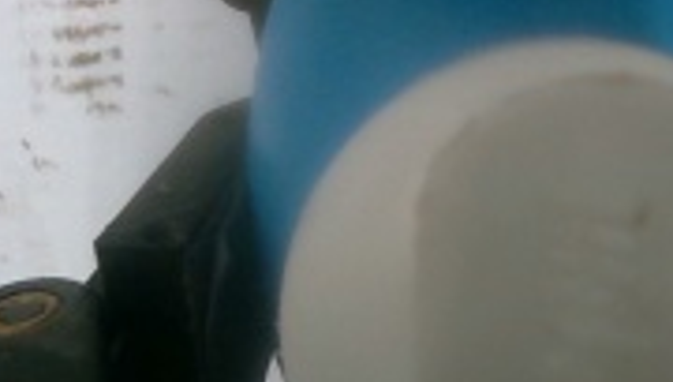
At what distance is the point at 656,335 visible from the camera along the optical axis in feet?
0.180

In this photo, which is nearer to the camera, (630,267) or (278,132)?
(630,267)

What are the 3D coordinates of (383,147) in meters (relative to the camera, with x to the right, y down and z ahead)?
(0.004, -0.003, 0.059)

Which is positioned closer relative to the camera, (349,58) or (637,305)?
(637,305)

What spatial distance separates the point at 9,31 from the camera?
361mm

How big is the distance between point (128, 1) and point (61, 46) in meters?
0.035

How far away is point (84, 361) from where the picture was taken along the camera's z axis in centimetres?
6.8

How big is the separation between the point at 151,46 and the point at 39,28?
4.8 cm

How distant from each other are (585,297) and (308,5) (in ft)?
0.140

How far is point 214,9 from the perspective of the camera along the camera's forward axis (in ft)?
1.135

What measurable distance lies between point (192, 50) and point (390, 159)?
306 millimetres

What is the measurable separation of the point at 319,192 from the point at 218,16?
11.52 inches

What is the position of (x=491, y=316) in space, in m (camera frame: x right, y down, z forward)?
(0.011, 0.009, 0.056)

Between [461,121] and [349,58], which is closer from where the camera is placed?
[461,121]

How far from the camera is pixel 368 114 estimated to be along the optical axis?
0.070 meters

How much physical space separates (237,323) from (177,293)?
0.035 ft

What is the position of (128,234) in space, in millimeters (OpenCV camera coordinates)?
(-18, 4, 75)

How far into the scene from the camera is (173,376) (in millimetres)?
76

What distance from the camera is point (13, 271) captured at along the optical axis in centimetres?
37.7

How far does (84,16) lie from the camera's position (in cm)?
35.5

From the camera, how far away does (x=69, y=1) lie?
0.355 metres
